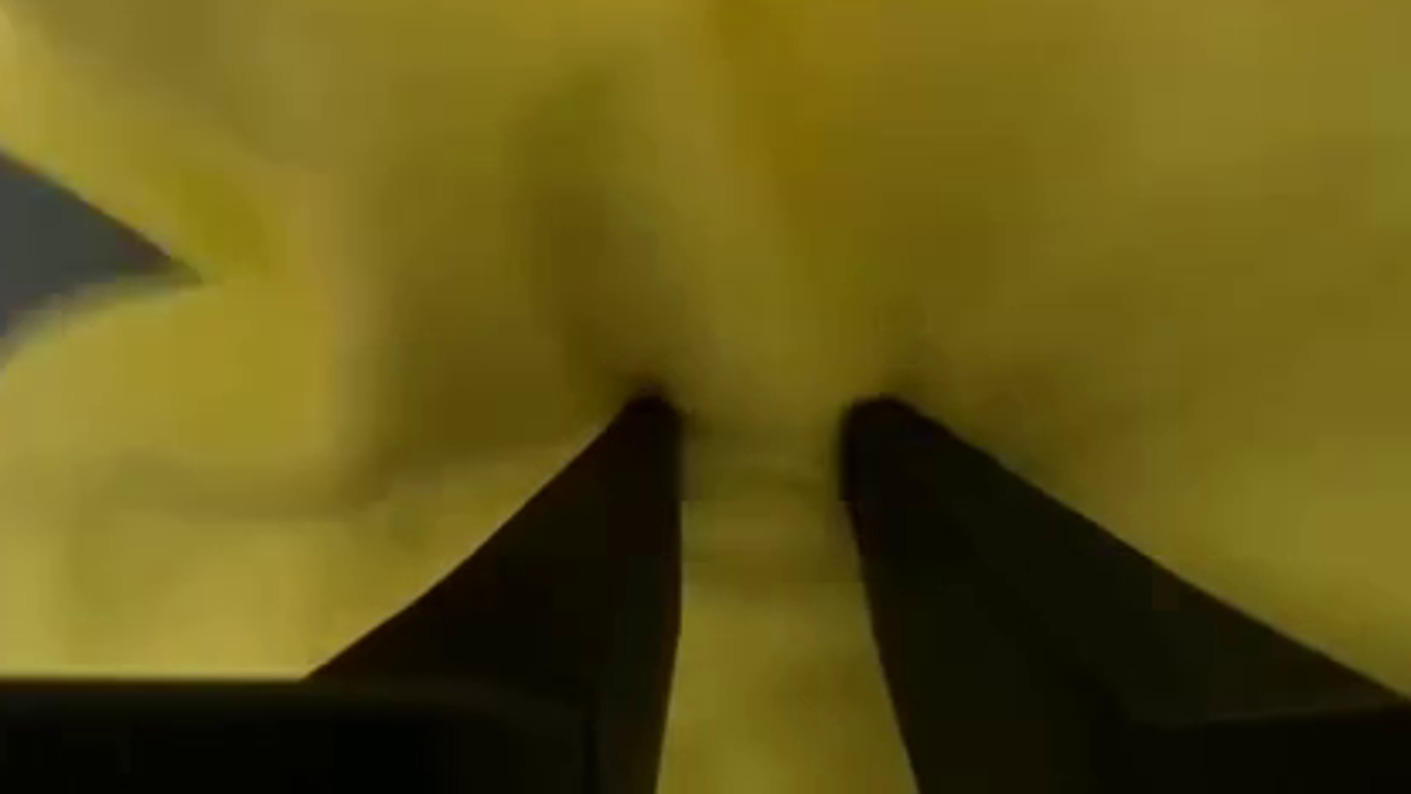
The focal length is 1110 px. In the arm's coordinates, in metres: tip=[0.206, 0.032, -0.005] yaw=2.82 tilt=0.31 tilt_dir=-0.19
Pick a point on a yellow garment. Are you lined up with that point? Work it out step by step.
Yellow garment: at (758, 366)
Where the gripper would land: (772, 430)
Error right in the image ≈ -0.001 m
Error up in the image ≈ 0.007 m
Image right, in the arm's axes = (cos(yaw), sin(yaw)) = (cos(2.82), sin(2.82)) = (-0.949, 0.316)
Image up, in the arm's axes = (-sin(yaw), cos(yaw)) = (-0.316, -0.949)
Move = error right × image right + error up × image up = -0.001 × (-0.949, 0.316) + 0.007 × (-0.316, -0.949) = (-0.001, -0.007) m
Target = tip + move = (0.206, 0.032) + (-0.001, -0.007) = (0.205, 0.025) m
Distance to move = √((-0.001)² + (-0.007)²) = 0.007 m
Lined up (within 0.02 m)? 0.007 < 0.02, so yes
